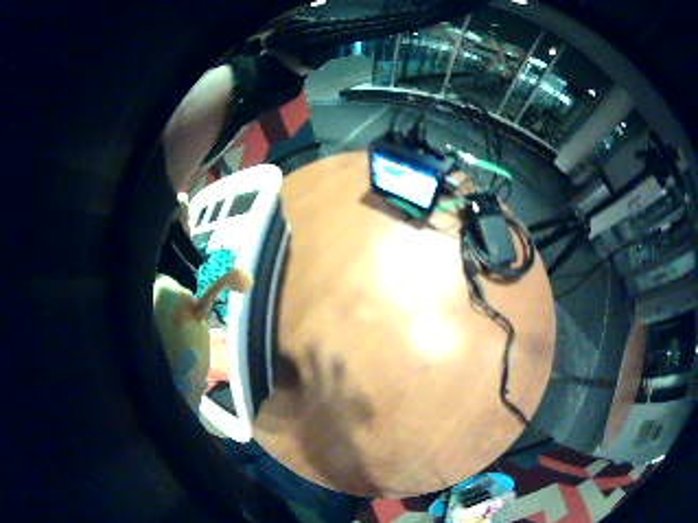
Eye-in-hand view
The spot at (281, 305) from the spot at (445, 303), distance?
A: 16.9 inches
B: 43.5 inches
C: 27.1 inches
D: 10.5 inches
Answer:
D: 10.5 inches
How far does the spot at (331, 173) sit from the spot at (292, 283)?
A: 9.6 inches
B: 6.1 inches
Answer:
A: 9.6 inches
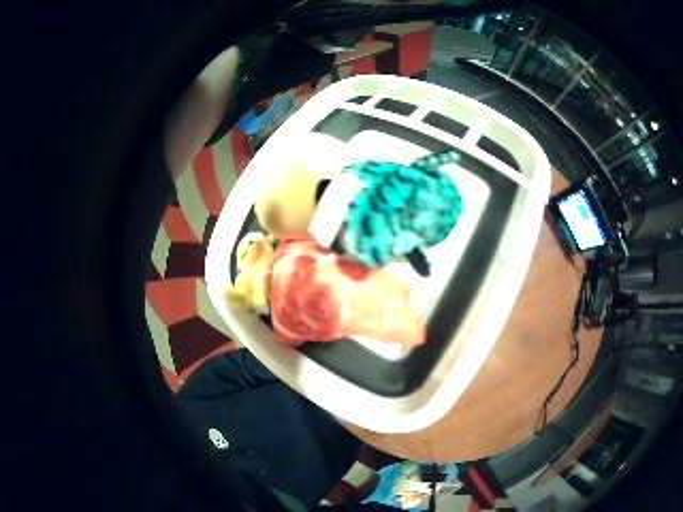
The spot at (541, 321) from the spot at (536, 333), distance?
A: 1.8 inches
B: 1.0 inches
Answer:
B: 1.0 inches
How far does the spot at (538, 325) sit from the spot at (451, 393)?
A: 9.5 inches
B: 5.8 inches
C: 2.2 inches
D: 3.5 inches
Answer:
A: 9.5 inches
